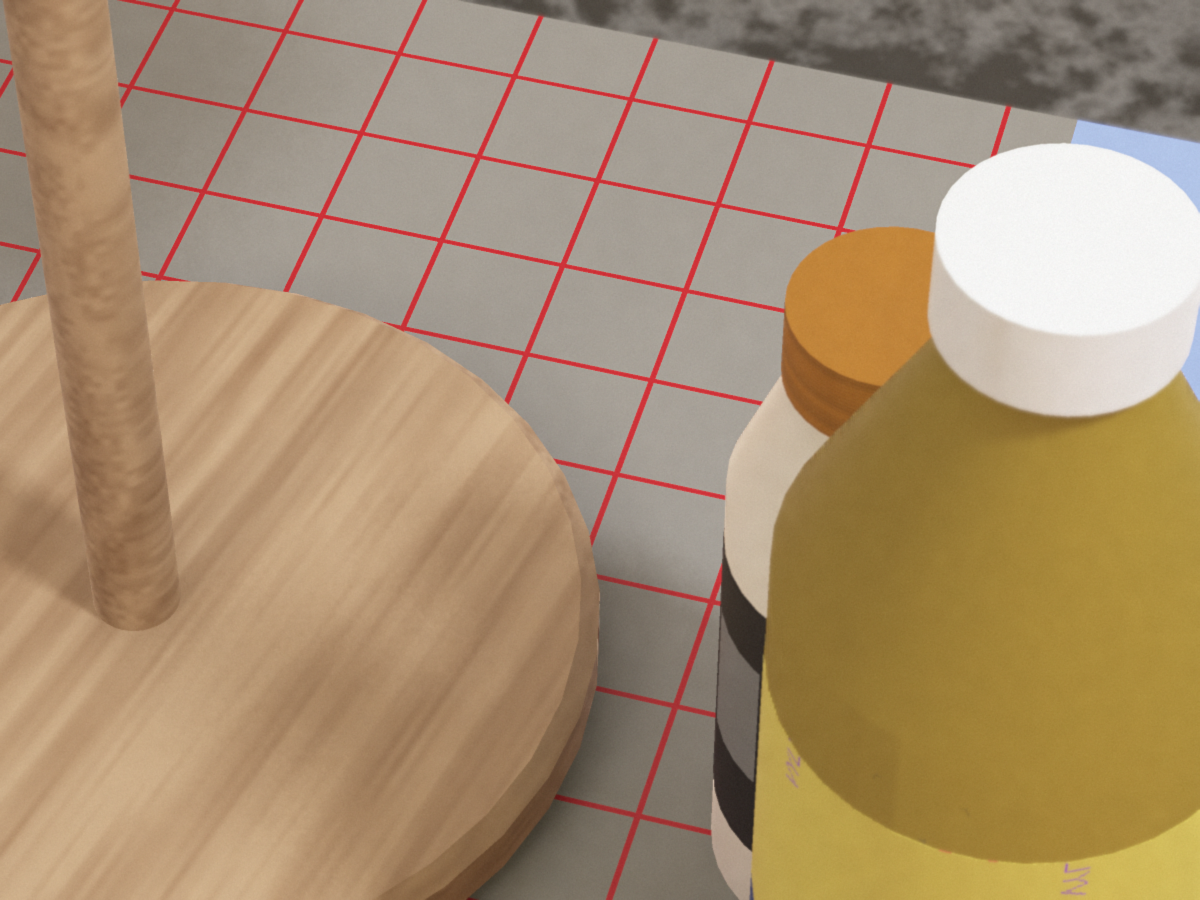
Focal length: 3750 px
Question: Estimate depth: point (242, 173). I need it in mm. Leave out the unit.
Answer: 688

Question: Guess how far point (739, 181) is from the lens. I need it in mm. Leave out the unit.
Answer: 687

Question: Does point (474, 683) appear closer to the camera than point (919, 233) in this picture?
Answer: nope

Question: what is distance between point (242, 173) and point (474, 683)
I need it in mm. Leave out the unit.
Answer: 139

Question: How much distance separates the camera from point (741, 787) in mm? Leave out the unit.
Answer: 559

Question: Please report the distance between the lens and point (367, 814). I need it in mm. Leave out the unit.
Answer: 573

